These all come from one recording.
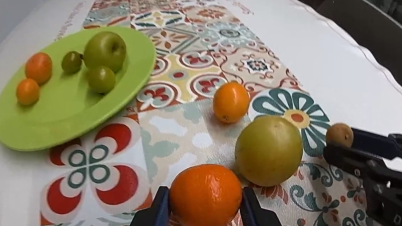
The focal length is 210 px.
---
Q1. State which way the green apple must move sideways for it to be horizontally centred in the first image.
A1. right

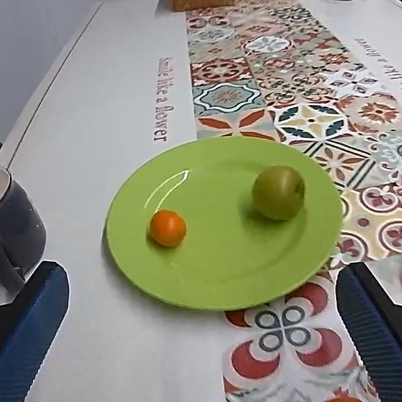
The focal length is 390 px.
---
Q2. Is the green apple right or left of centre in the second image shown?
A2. right

